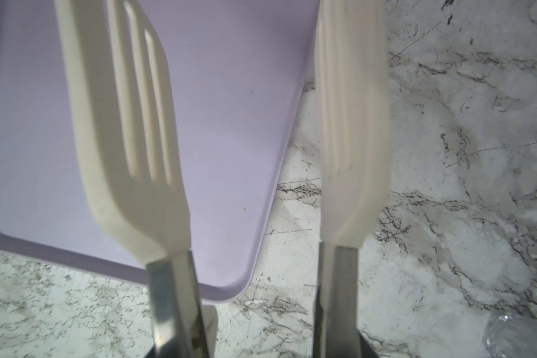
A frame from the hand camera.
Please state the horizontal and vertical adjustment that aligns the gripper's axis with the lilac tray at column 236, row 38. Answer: You'd move 1.1 inches left and 4.3 inches up.
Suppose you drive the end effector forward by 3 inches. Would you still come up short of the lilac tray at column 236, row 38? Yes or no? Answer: yes
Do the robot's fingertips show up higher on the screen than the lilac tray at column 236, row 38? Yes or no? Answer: No.
